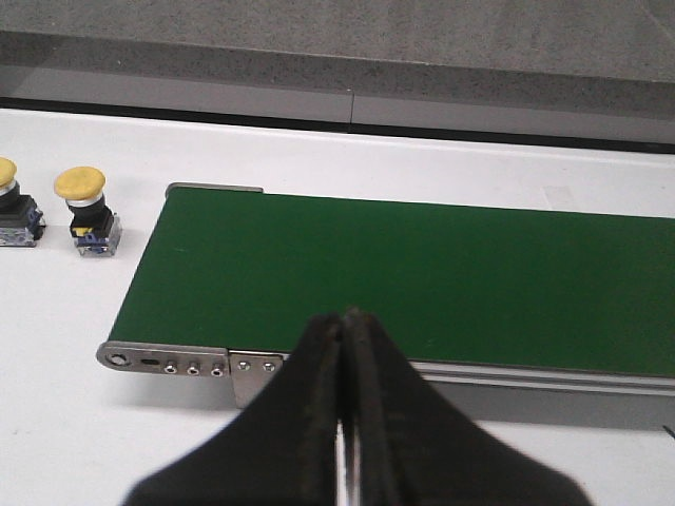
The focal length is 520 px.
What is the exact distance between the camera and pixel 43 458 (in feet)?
1.102

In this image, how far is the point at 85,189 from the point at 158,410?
0.596 ft

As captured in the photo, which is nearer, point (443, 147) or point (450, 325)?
point (450, 325)

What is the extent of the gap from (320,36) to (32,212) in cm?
34.0

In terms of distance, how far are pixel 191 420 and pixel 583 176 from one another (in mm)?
474

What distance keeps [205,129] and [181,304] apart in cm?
31.4

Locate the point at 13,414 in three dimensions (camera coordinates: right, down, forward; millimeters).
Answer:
(-222, 126, 355)

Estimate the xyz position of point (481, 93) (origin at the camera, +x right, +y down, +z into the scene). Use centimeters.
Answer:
(15.7, -15.0, 57.0)

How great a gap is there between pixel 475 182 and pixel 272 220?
0.842ft

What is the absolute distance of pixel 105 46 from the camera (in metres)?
0.554

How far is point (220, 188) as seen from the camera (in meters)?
0.428

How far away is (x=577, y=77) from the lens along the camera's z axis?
547 millimetres

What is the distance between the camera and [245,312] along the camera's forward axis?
34.1 centimetres

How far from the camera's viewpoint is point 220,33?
56.8cm

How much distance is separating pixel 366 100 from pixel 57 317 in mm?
377

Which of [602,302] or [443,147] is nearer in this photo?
[602,302]

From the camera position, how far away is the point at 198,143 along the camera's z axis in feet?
1.917

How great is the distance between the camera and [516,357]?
0.328 metres

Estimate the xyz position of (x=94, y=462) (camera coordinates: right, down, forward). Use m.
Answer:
(-0.157, 0.150, 0.336)

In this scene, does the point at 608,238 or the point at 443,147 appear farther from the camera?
the point at 443,147

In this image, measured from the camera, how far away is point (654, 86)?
0.548 metres

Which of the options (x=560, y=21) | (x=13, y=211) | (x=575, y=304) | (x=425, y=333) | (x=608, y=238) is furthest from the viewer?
(x=560, y=21)

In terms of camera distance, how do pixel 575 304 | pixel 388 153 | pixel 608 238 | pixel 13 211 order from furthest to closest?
pixel 388 153
pixel 13 211
pixel 608 238
pixel 575 304
